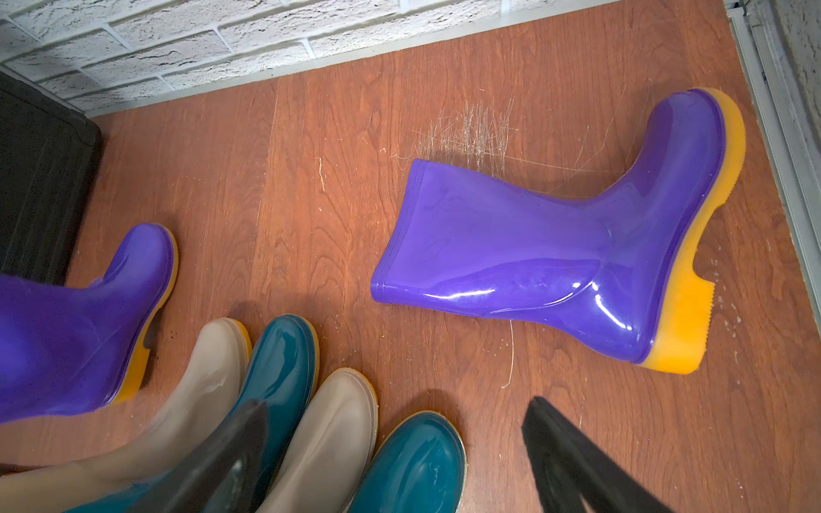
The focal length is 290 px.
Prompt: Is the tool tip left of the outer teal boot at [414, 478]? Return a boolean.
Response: true

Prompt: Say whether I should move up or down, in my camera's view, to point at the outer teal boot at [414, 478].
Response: down

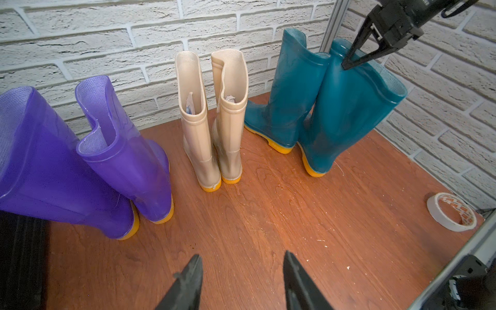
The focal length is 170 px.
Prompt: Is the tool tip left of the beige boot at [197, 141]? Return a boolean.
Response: false

